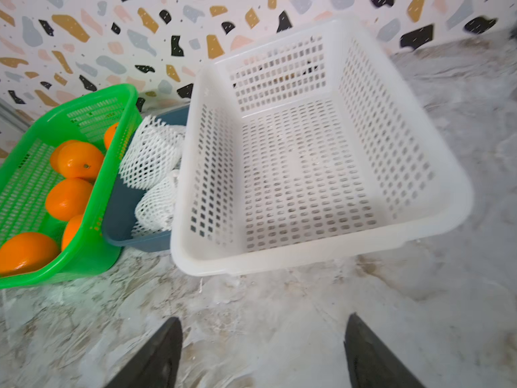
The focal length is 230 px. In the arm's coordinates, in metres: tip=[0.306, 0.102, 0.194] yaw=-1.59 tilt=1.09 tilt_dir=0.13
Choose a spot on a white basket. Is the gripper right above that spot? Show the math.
White basket: at (322, 172)
Spot straight below the gripper: (311, 351)
Gap right in the image: about 0.042 m
Gap up in the image: about 0.210 m
Image right, in the arm's axes = (cos(yaw), sin(yaw)) = (cos(-1.59), sin(-1.59)) = (-0.019, -1.000)
Image up, in the arm's axes = (-sin(yaw), cos(yaw)) = (1.000, -0.019)
Move = gap right * image right + gap up * image up = 0.042 * (-0.019, -1.000) + 0.210 * (1.000, -0.019) = (0.209, -0.046) m
New position = tip + move = (0.306, 0.102) + (0.209, -0.046) = (0.515, 0.056) m
Distance to move = sqrt(0.209^2 + (-0.046)^2) = 0.214 m
Lined up (within 0.02 m)? 0.214 >= 0.02, so no
